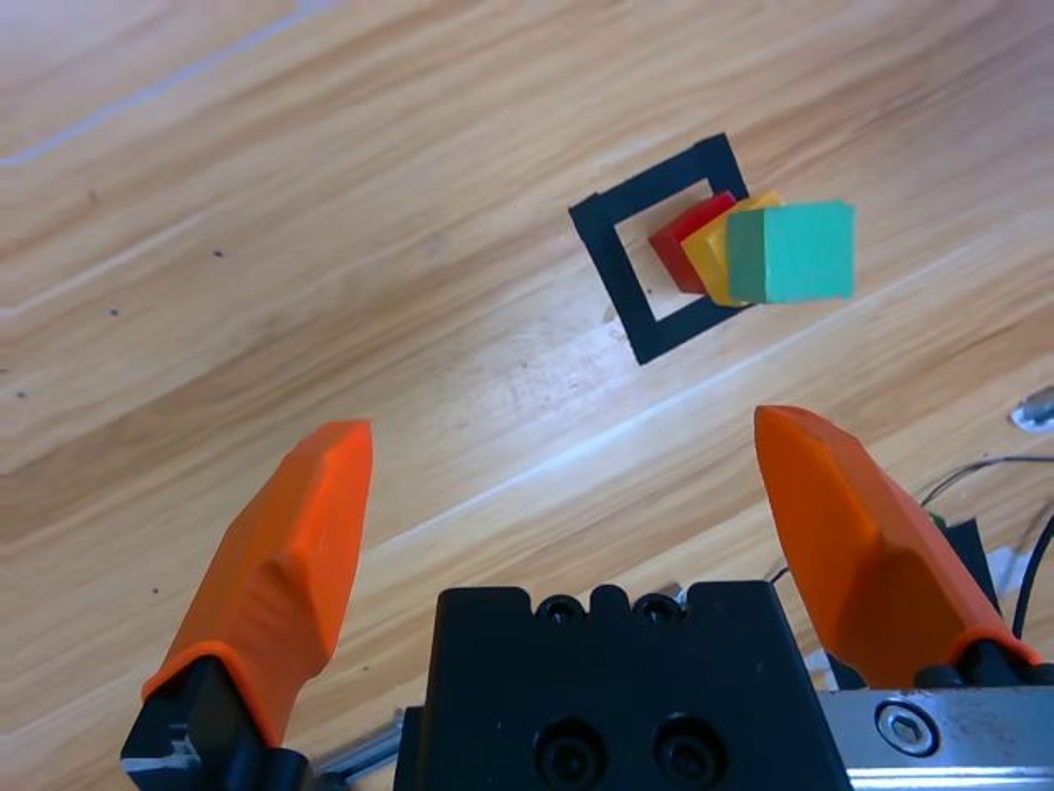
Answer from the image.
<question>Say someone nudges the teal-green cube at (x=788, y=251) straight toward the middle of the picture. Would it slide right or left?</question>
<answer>left</answer>
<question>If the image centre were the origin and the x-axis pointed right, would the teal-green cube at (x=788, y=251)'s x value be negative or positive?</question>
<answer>positive</answer>
